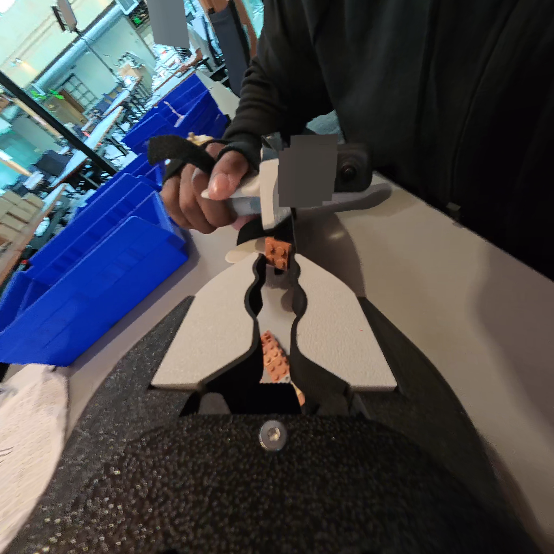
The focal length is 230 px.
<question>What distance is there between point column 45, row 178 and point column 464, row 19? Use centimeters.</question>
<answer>~650cm</answer>
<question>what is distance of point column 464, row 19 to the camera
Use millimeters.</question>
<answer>~119mm</answer>
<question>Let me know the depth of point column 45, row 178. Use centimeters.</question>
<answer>~444cm</answer>
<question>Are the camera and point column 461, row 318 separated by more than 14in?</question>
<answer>no</answer>
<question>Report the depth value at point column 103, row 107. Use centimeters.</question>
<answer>~487cm</answer>
